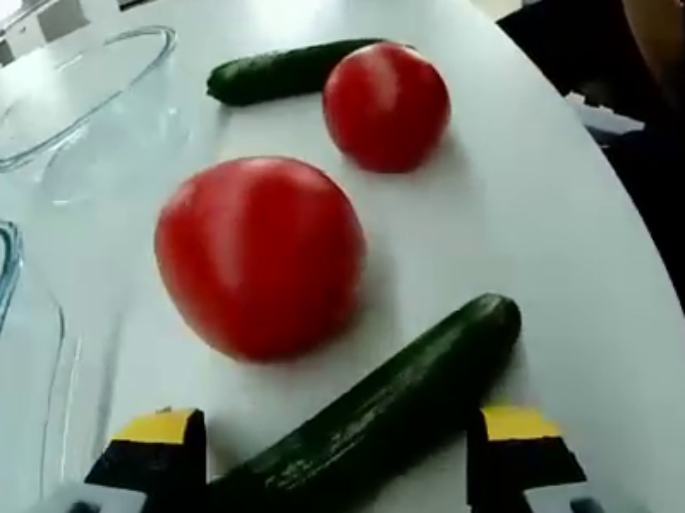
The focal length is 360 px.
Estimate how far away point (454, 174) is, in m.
0.191
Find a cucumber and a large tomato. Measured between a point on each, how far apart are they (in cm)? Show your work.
Cucumber: pixel (416, 404), depth ~ 9.8 cm
Large tomato: pixel (260, 237), depth ~ 9.9 cm
Gap in the image plane ~ 6.7 cm
Depth gap = 9.9 - 9.8 = 0.1 cm
Total distance = sqrt(gap in the image plane**2 + depth gap**2) = sqrt(6.7**2 + 0.1**2) = 6.7 cm
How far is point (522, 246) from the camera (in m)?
0.160
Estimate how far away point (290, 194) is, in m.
0.108
